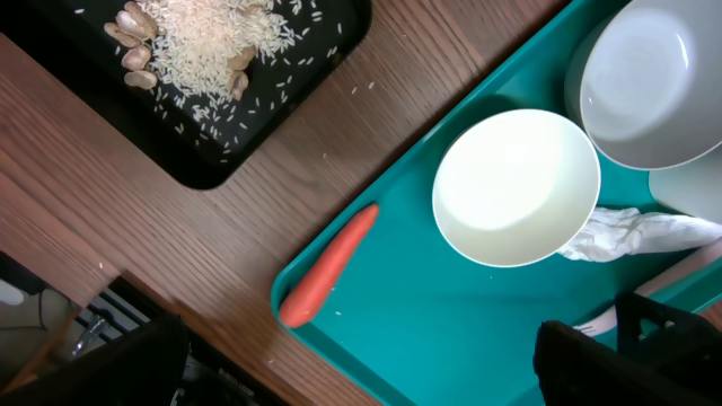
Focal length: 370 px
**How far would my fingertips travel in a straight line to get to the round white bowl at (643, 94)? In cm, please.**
30.7cm.

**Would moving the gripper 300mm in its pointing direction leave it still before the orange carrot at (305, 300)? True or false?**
False.

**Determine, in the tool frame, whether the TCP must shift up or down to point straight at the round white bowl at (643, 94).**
Up.

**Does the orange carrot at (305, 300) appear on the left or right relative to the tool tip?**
Left.

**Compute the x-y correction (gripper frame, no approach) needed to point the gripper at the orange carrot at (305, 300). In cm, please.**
Left by 4.9cm, down by 14.1cm.

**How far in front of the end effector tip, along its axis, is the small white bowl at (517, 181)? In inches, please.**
8.2in.

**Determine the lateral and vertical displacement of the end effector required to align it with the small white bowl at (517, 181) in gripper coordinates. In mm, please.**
Right by 127mm, down by 43mm.

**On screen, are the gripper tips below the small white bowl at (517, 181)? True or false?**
True.

